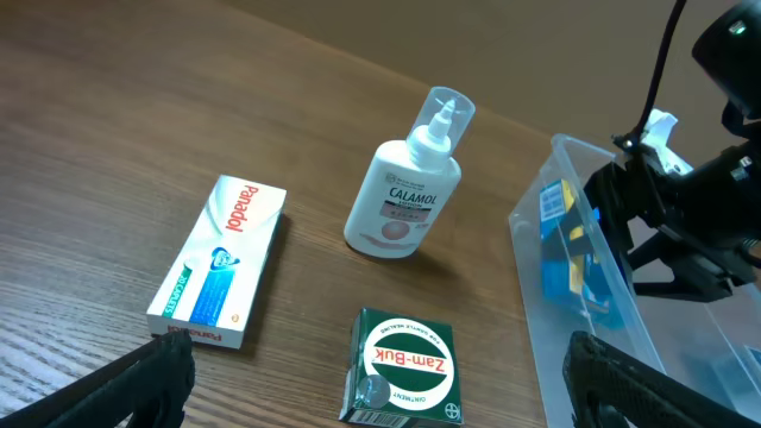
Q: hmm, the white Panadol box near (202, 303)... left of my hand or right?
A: From the hand's current position, the white Panadol box near (202, 303) is to the left.
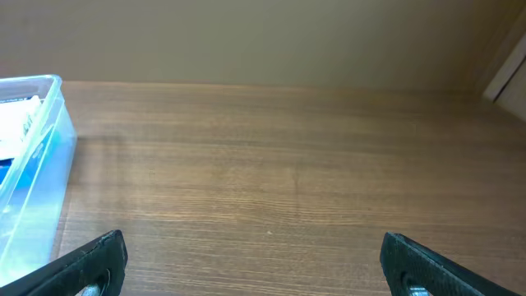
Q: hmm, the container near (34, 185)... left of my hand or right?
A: From the hand's current position, the container near (34, 185) is to the left.
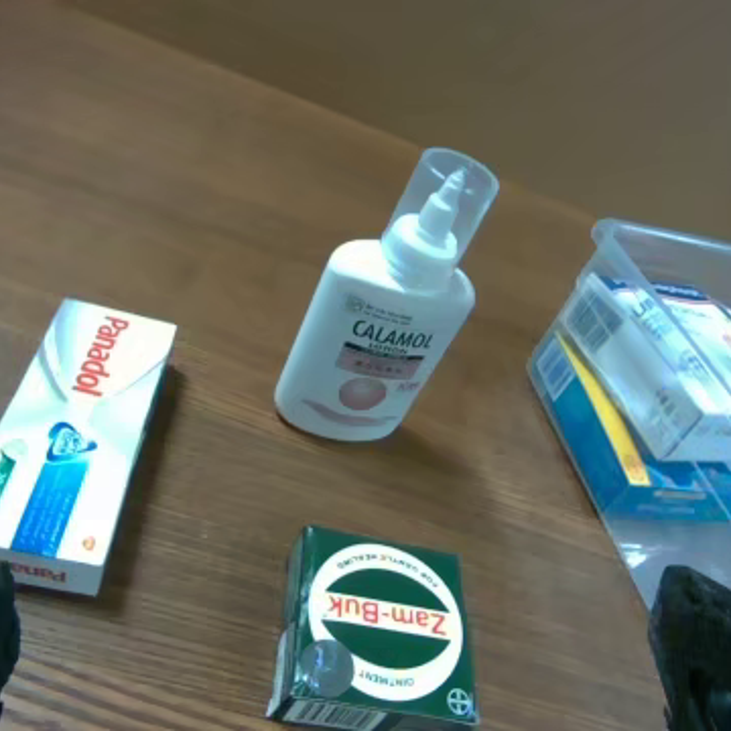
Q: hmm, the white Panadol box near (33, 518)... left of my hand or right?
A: From the hand's current position, the white Panadol box near (33, 518) is to the left.
